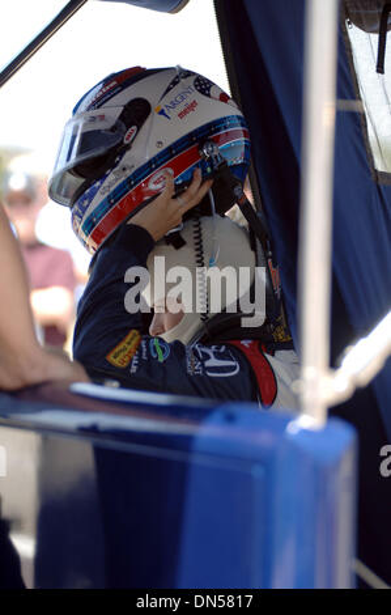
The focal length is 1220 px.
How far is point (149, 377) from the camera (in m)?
1.656
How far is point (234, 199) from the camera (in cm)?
189.5
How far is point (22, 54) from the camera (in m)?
2.115
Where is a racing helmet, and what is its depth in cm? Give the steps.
Position in the image: (143, 145)
Opposite edges: (51, 198), (226, 96)
Span in pixels = √((226 - 51)² + (198 - 96)²) = 203 px
True span ≈ 31.0 cm
Distance from the camera = focal length · true span / span in pixels = 1220 · 31.0 / 203 = 186.3 cm
